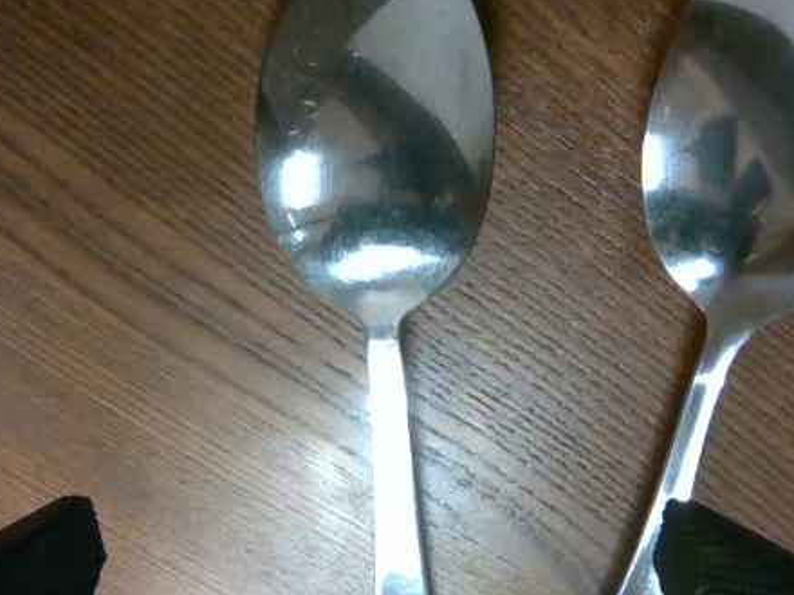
For the fingers to point straight at the large metal spoon seen at 784,143, how much horizontal and vertical travel is needed?
Right: 7.0 cm and up: 5.6 cm
Along the viewing direction, how far away is the large metal spoon seen at 784,143?
9.9 cm
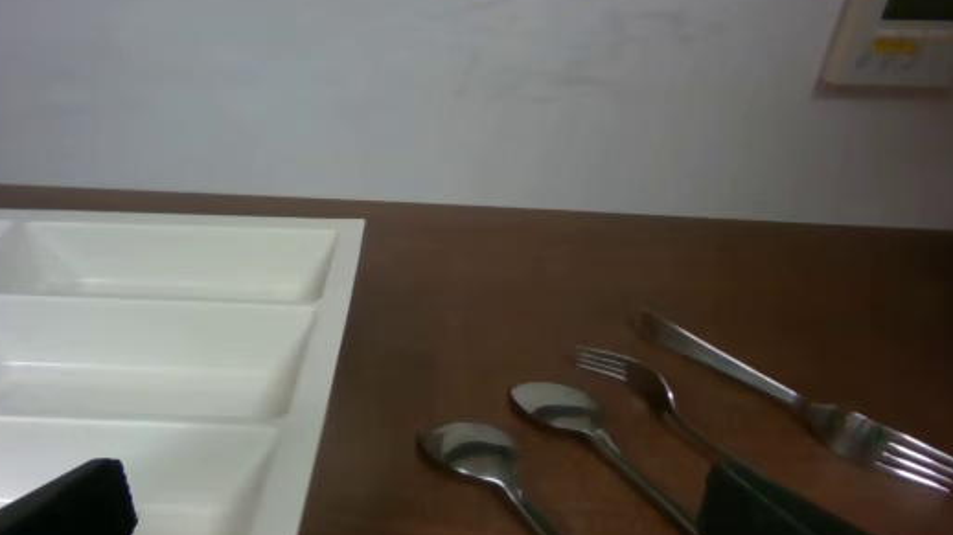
Along the viewing direction, how far away is the metal fork seen at 878,447?
33.1 cm
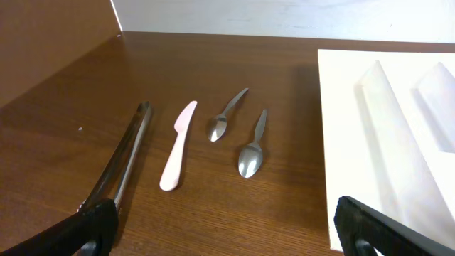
Along the viewing direction, how far away is the large metal spoon seen at 250,158?
27.3 cm
